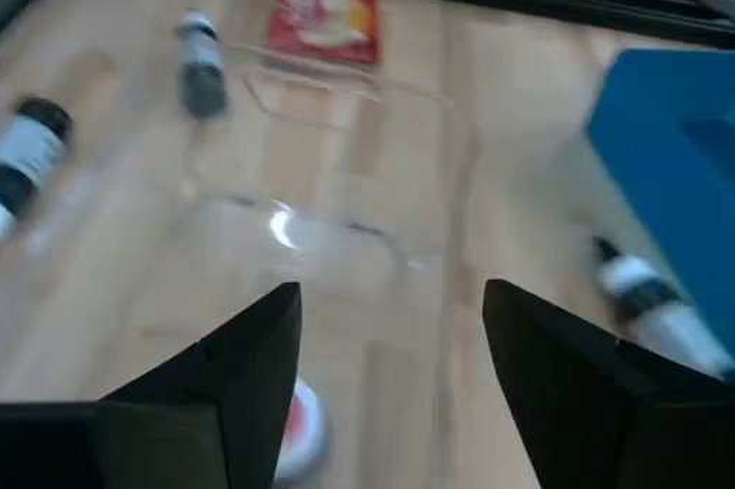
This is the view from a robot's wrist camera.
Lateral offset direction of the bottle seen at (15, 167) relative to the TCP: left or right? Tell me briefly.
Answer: Easy: left.
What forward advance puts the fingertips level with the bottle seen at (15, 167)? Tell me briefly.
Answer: Looks like 0.165 m.
